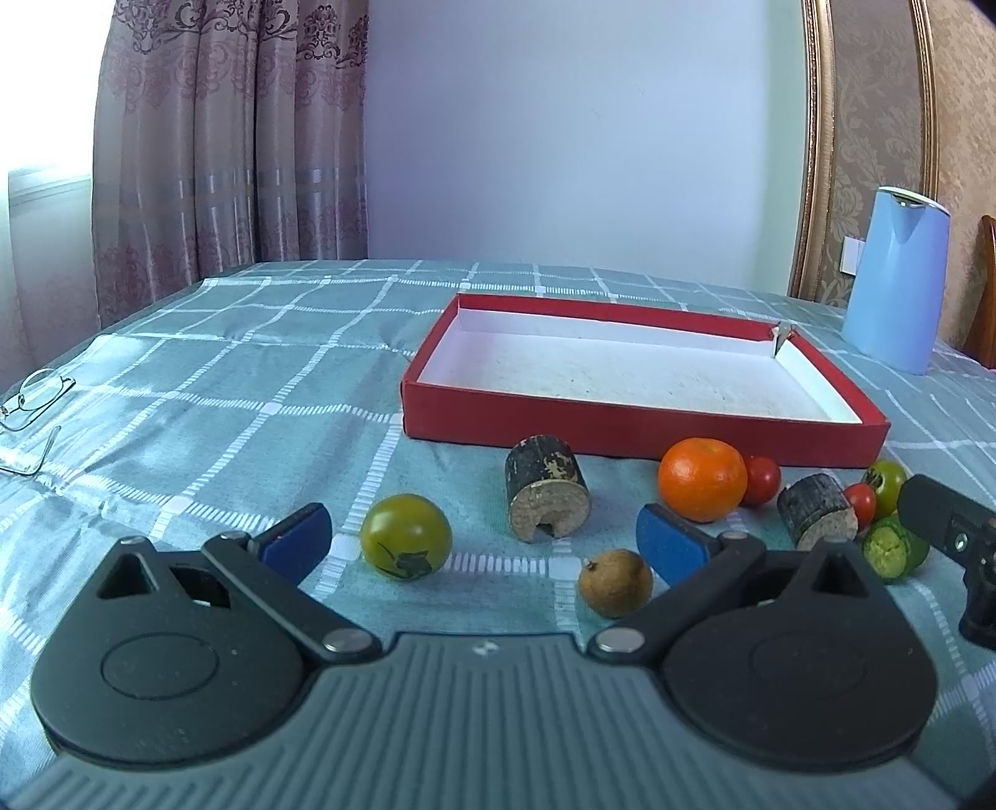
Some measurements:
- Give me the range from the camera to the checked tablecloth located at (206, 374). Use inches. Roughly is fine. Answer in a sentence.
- Seen from the camera, the checked tablecloth located at (206, 374) lies at a depth of 12 in.
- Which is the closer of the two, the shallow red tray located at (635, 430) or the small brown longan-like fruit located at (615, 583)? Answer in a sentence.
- Looking at the shallow red tray located at (635, 430) and the small brown longan-like fruit located at (615, 583), the camera sits closer to the small brown longan-like fruit.
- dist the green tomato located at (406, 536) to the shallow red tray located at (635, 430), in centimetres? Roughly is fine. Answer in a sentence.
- The straight-line distance between the green tomato located at (406, 536) and the shallow red tray located at (635, 430) is 13 cm.
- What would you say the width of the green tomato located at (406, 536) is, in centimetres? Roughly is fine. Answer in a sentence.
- The green tomato located at (406, 536) has a width of 3 cm.
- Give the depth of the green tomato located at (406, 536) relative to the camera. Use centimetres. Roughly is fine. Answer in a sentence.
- The estimated depth of the green tomato located at (406, 536) from the camera is 15 cm.
